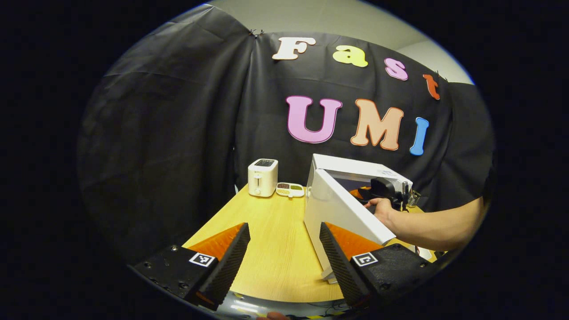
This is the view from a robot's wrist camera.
Question: What's the distance to the wooden table at [275, 262] from the camera position?
Answer: About 0.294 meters.

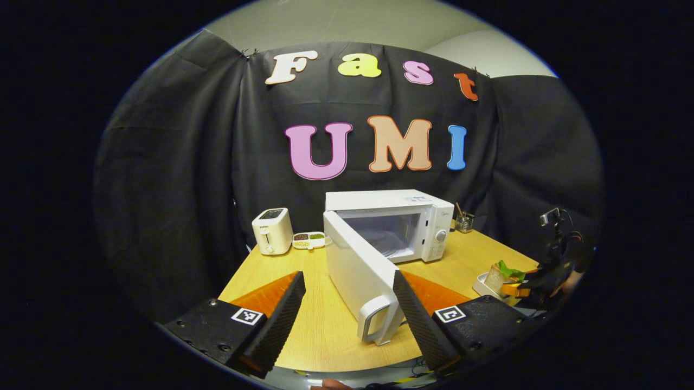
Question: What's the distance to the toaster at [270, 232] from the camera position?
Answer: About 0.575 meters.

